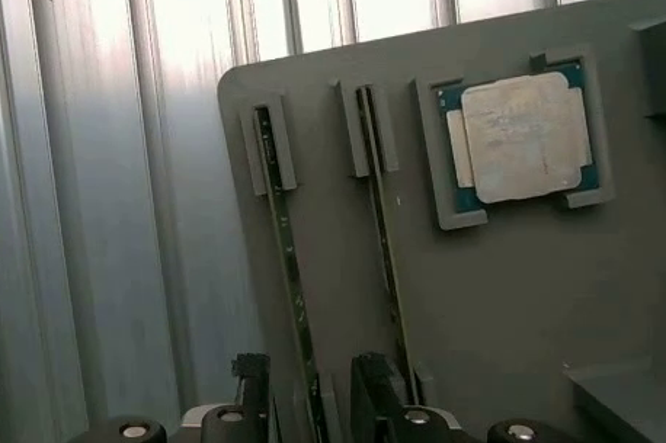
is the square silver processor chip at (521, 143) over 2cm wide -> Yes.
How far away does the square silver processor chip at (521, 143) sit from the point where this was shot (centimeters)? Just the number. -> 20.6
